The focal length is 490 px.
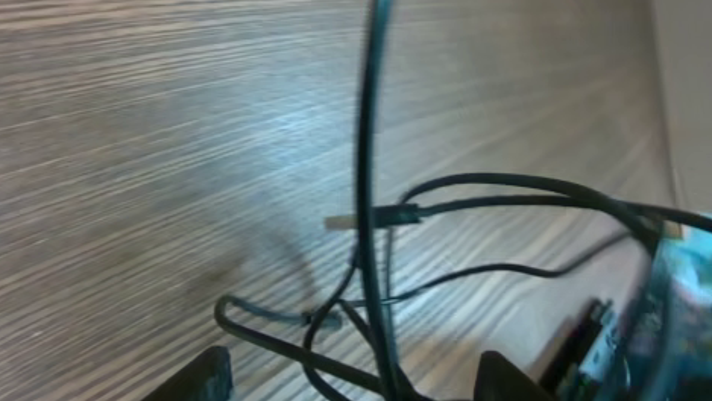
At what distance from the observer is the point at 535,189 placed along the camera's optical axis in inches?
17.44

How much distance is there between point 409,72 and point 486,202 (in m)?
0.126

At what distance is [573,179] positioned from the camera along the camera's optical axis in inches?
19.92

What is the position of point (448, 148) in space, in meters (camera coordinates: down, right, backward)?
(-0.037, 0.066, -0.351)

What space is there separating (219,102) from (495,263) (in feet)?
0.851

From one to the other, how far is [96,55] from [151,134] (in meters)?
0.036

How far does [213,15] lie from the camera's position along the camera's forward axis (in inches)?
8.87

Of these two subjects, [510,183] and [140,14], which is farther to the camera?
[510,183]

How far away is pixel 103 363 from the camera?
19.0 centimetres

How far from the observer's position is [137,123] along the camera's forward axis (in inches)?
7.91

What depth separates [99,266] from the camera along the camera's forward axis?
0.190m

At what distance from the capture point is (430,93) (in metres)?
0.338

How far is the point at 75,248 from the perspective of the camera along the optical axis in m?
0.184

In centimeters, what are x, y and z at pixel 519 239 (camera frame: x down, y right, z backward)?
(3.3, 14.1, -42.2)

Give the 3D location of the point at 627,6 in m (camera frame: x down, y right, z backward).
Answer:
(-0.258, 0.362, -0.646)

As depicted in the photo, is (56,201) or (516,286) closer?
(56,201)

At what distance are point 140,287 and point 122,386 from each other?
3.9cm

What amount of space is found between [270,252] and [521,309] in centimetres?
26.4

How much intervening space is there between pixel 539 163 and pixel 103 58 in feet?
1.225

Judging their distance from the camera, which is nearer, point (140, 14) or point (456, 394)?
point (140, 14)

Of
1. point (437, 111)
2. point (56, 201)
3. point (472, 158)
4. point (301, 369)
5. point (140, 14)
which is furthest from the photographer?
point (472, 158)

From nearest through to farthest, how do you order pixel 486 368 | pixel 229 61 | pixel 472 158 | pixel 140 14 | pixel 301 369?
pixel 486 368
pixel 140 14
pixel 229 61
pixel 301 369
pixel 472 158

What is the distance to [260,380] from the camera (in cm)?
23.9
